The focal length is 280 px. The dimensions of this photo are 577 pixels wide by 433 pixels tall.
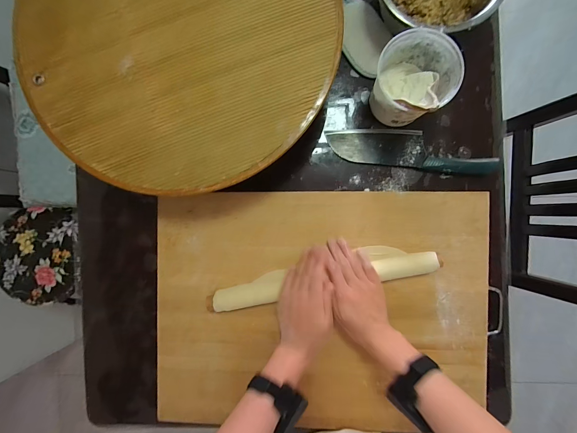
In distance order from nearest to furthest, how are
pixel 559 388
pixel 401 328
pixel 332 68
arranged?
pixel 332 68, pixel 401 328, pixel 559 388

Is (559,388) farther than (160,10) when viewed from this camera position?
Yes

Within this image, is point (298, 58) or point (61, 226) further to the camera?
point (61, 226)

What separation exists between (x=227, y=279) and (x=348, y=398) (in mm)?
289

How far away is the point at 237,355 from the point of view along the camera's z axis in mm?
489

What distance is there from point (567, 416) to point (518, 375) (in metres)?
0.208

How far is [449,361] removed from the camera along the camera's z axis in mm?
465

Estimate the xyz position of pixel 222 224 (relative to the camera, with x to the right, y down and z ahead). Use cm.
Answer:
(-11.6, 1.3, 48.5)

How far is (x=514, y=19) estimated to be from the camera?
136.7 cm

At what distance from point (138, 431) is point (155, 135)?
1726mm

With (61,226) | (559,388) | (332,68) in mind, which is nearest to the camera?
(332,68)

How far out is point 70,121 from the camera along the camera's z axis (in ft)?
1.294

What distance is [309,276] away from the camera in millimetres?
432

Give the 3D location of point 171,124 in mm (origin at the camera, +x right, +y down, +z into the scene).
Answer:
(-163, -128, 385)

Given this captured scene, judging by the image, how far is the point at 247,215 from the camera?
0.483 metres

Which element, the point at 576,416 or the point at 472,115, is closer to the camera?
the point at 472,115

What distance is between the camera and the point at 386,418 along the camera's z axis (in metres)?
0.466

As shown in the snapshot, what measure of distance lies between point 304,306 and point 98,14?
0.512 m

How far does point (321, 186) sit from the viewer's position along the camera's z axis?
1.643 feet

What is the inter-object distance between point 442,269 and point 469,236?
0.071m

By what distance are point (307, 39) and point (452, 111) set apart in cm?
28.7

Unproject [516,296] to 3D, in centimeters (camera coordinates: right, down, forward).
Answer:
(108.1, 37.7, 131.3)

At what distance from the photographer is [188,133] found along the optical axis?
1.262 ft
